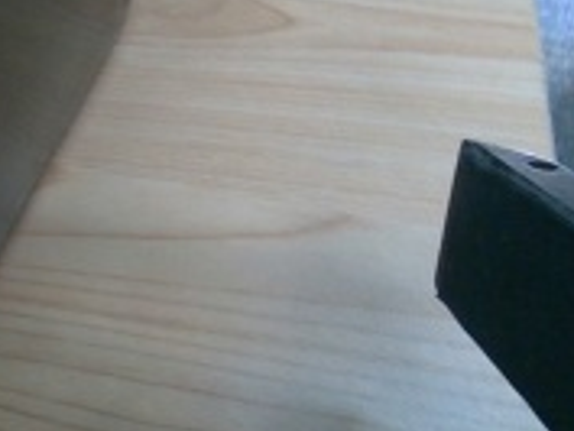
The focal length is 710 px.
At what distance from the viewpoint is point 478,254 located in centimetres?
10.1

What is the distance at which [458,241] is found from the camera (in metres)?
0.105

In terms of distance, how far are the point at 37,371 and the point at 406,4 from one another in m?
0.137

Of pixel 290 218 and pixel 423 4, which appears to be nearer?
pixel 290 218

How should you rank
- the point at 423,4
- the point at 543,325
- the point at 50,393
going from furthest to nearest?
the point at 423,4, the point at 50,393, the point at 543,325

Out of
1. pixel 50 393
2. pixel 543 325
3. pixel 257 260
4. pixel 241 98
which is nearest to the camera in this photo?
pixel 543 325

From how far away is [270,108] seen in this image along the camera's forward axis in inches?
6.85

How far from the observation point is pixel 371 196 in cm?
16.1

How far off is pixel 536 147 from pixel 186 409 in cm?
9.8

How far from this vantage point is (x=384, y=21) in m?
0.195

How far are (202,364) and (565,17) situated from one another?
3.810 feet

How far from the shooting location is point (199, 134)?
0.549ft

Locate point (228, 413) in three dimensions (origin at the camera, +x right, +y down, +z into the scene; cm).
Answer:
(-1.1, 3.5, 13.1)

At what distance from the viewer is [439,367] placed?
0.140 m

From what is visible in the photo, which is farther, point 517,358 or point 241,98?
point 241,98

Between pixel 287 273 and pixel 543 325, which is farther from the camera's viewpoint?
pixel 287 273

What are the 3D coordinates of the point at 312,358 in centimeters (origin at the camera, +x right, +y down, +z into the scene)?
(0.4, 2.6, 13.9)

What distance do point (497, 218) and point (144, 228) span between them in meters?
0.078

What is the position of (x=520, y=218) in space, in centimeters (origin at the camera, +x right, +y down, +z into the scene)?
(2.7, 0.0, 9.3)

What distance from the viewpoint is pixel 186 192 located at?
15.8 cm

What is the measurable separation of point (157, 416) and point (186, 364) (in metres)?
0.011

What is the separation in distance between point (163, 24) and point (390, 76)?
0.061 metres

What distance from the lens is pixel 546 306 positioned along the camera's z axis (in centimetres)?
9.0
